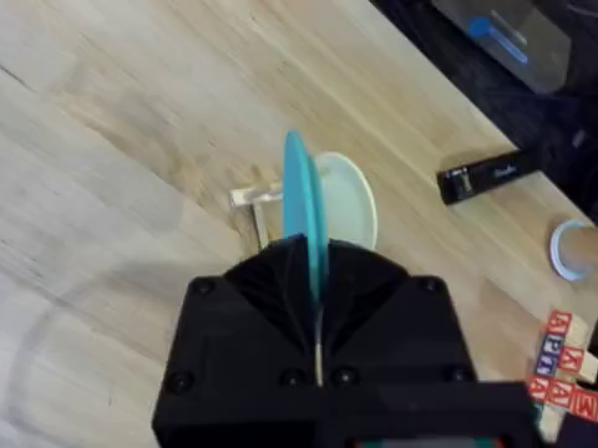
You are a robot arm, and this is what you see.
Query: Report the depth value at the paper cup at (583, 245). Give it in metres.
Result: Looking through the camera, the paper cup at (583, 245) is about 0.576 m away.
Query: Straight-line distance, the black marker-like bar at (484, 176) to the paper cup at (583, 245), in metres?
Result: Straight-line distance, the black marker-like bar at (484, 176) to the paper cup at (583, 245): 0.191 m.
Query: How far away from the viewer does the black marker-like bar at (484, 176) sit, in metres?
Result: Along the camera's viewing axis, the black marker-like bar at (484, 176) is 0.508 m out.
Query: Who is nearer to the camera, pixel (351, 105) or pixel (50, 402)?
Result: In the depth comparison of pixel (351, 105) and pixel (50, 402), the closer one is pixel (50, 402).
